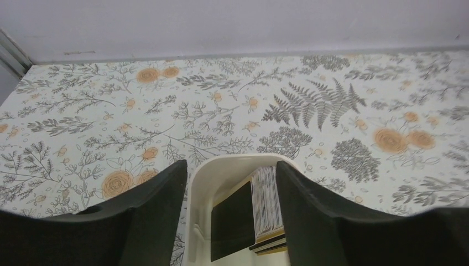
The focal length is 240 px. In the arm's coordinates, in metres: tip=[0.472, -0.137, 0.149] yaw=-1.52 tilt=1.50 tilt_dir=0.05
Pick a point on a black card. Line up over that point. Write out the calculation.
Black card: pixel (232, 221)
Where the gripper would land: (236, 208)
Error right in the image ≈ -0.004 m
Error up in the image ≈ -0.008 m
Image right, in the arm's axes = (cos(yaw), sin(yaw)) = (cos(-1.52), sin(-1.52)) = (0.051, -0.999)
Image up, in the arm's axes = (-sin(yaw), cos(yaw)) = (0.999, 0.051)
Move = error right × image right + error up × image up = -0.004 × (0.051, -0.999) + (-0.008) × (0.999, 0.051) = (-0.008, 0.004) m
Target = tip + move = (0.472, -0.137) + (-0.008, 0.004) = (0.464, -0.133) m
Distance to move = √((-0.008)² + 0.004²) = 0.009 m
Lined up before moving (within 0.02 m)? 0.009 < 0.02, so yes
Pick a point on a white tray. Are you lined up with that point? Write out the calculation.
White tray: pixel (206, 183)
Where the gripper would land: (236, 208)
Error right in the image ≈ -0.031 m
Error up in the image ≈ 0.031 m
Image right, in the arm's axes = (cos(yaw), sin(yaw)) = (cos(-1.52), sin(-1.52)) = (0.051, -0.999)
Image up, in the arm's axes = (-sin(yaw), cos(yaw)) = (0.999, 0.051)
Move = error right × image right + error up × image up = -0.031 × (0.051, -0.999) + 0.031 × (0.999, 0.051) = (0.029, 0.033) m
Target = tip + move = (0.472, -0.137) + (0.029, 0.033) = (0.501, -0.104) m
Distance to move = √(0.029² + 0.033²) = 0.044 m
Lined up (within 0.02 m)? 0.044 ≥ 0.02, so no
